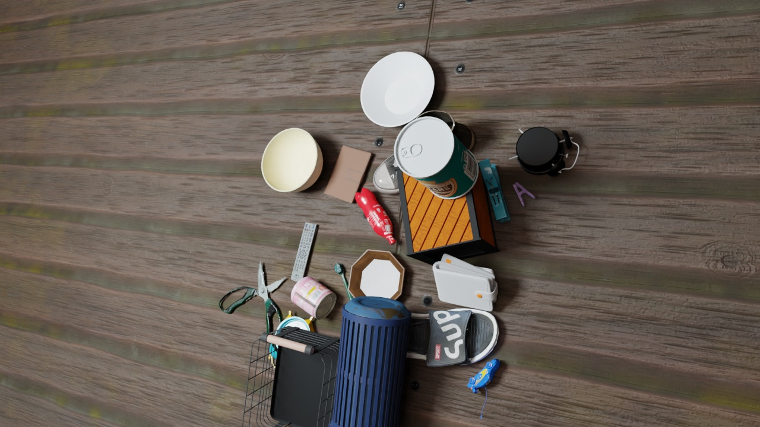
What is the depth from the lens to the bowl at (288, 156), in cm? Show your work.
Opposite edges: (292, 127), (291, 192)
True span parallel to the image plane ≈ 14.9 cm
Span in pixels = √((292 − 291)² + (192 − 127)²) = 65 px
Focal length ≈ 540 px
Depth = focal length × true span ÷ span in pixels = 540 × 14.9 ÷ 65 = 123.8 cm
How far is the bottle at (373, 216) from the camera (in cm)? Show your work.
Opposite edges: (361, 189), (394, 244)
True span parallel to the image plane ≈ 13.6 cm
Span in pixels = √((394 − 361)² + (244 − 189)²) = 64 px
Depth = focal length × true span ÷ span in pixels = 540 × 13.6 ÷ 64 = 114.8 cm
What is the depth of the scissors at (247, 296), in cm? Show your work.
Opposite edges: (231, 290), (282, 320)
True span parallel to the image plane ≈ 13.8 cm
Span in pixels = √((282 − 231)² + (320 − 290)²) = 59 px
Depth = focal length × true span ÷ span in pixels = 540 × 13.8 ÷ 59 = 126.3 cm
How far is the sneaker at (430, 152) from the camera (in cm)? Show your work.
Opposite edges: (400, 130), (475, 183)
True span parallel to the image plane ≈ 18.6 cm
Span in pixels = √((475 − 400)² + (183 − 130)²) = 92 px
Depth = focal length × true span ÷ span in pixels = 540 × 18.6 ÷ 92 = 109.2 cm
